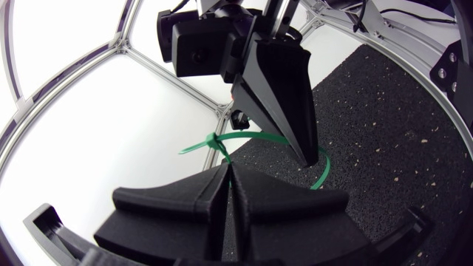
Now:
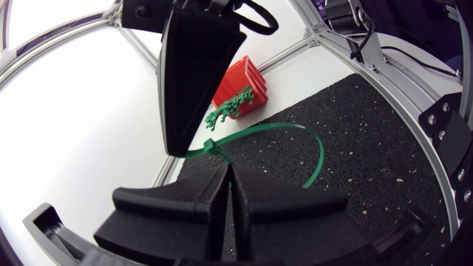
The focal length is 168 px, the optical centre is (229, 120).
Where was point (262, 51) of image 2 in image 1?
hidden
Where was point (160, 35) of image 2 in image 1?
hidden
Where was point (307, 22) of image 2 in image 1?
[306, 5]
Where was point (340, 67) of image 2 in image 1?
[348, 41]
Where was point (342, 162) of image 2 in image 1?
[368, 135]
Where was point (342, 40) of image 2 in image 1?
[343, 14]
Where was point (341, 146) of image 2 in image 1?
[364, 119]
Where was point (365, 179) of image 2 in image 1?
[392, 146]
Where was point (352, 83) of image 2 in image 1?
[363, 54]
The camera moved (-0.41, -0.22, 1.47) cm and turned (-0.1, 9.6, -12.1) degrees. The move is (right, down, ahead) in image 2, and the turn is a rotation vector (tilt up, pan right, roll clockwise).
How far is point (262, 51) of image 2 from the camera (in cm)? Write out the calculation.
Same point in image 1: hidden, so can't triangulate
Depth: about 69.0 cm
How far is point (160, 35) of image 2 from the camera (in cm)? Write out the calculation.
Same point in image 1: hidden, so can't triangulate
Depth: about 71.0 cm
